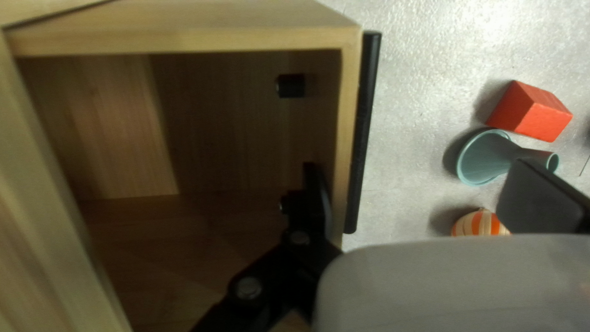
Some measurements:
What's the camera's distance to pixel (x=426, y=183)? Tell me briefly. Along the camera's viewing axis, pixel (x=426, y=183) is 30.9 cm out.
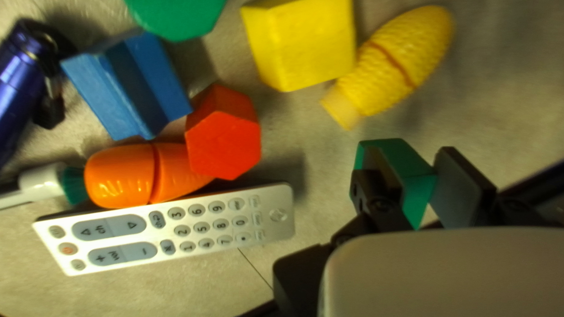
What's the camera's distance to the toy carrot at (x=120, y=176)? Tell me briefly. Along the camera's viewing axis, the toy carrot at (x=120, y=176) is 16.0 cm out.
